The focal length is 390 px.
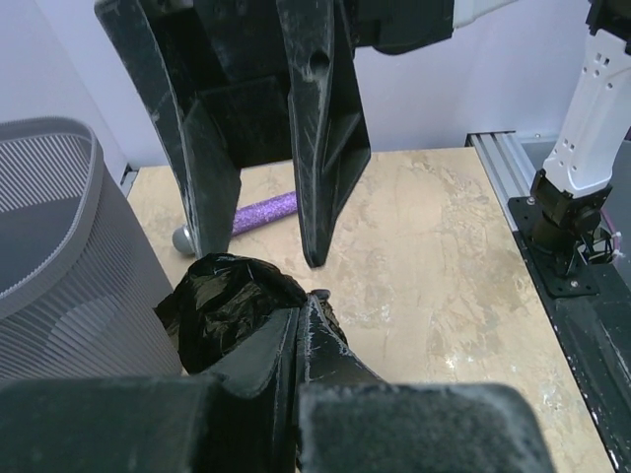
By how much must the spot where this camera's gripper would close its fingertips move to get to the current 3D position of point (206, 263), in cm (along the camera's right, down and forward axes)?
(-3.8, -1.5, 0.5)

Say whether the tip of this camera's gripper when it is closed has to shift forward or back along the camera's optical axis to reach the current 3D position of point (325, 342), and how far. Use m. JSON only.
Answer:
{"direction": "back", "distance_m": 0.053}

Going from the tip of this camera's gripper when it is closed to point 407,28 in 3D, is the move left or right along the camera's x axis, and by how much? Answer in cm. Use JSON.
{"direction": "right", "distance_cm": 6.2}

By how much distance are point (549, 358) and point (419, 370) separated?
17.3 centimetres

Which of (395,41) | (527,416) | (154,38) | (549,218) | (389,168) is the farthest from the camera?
(389,168)

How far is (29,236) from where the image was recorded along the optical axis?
0.480 meters

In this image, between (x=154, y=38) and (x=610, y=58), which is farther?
(x=610, y=58)

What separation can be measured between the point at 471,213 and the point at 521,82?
279mm

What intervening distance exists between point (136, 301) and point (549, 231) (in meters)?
0.565

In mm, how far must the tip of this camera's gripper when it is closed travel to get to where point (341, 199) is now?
56

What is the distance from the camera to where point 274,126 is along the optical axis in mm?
199

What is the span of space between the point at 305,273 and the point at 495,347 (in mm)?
294

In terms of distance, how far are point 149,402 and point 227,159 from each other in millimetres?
183

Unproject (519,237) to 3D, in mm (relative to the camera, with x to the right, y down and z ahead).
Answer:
(324, -3, 627)

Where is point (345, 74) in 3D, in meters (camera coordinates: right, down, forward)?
(0.010, -0.072, 0.167)

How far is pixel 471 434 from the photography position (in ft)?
0.103

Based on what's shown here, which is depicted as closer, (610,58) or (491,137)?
(610,58)

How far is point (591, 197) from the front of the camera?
19.24 inches

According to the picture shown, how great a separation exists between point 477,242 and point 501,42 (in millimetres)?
353

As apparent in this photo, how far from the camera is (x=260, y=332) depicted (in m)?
0.103

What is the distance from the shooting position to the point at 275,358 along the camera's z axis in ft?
0.279

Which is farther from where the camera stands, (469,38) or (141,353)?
(469,38)

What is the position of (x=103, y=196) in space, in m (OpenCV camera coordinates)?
(-0.205, -0.040, 0.357)

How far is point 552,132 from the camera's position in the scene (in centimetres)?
79.5

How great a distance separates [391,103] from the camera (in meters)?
0.747

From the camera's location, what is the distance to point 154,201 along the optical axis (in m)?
0.745

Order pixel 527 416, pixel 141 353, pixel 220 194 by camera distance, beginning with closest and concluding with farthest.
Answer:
pixel 527 416 < pixel 220 194 < pixel 141 353
